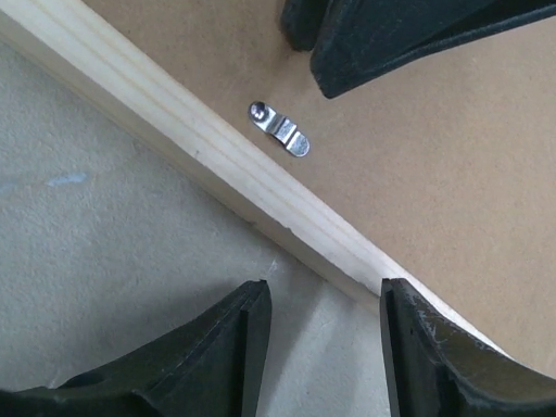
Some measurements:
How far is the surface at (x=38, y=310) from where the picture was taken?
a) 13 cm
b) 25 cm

a

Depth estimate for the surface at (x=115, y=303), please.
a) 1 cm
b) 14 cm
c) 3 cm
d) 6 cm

b

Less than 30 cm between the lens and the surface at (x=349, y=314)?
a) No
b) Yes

b

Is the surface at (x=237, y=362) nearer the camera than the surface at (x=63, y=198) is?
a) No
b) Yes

b

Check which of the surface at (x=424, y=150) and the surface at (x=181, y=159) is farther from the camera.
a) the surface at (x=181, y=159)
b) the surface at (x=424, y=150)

b

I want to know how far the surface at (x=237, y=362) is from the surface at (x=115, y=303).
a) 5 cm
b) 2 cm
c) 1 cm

a

